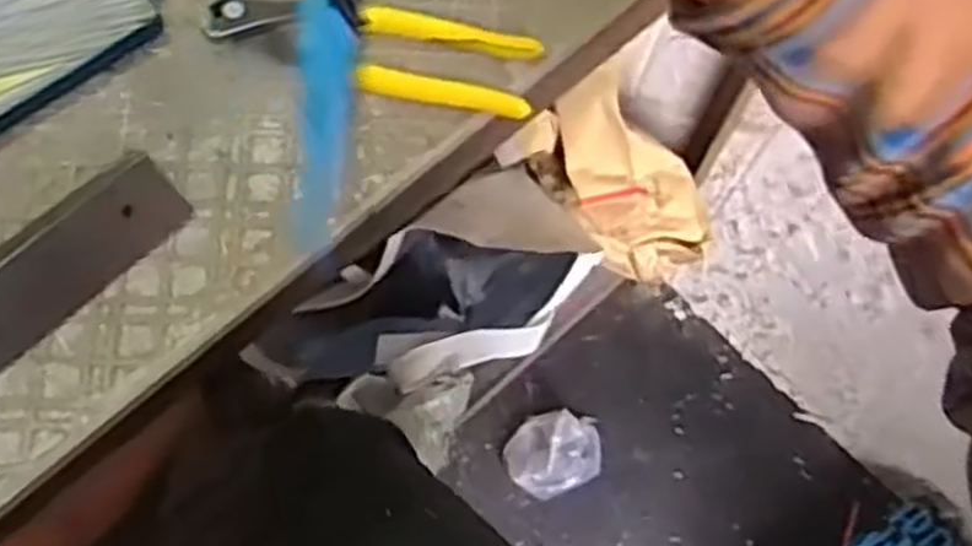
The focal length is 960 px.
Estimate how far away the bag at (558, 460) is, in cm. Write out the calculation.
Endpoints: (502, 454), (603, 454)
True size ≈ 12.4 cm
Apparent size = 603 - 502 = 101 px
Depth = focal length * true size / apparent size = 960 * 12.4 / 101 = 117.9 cm
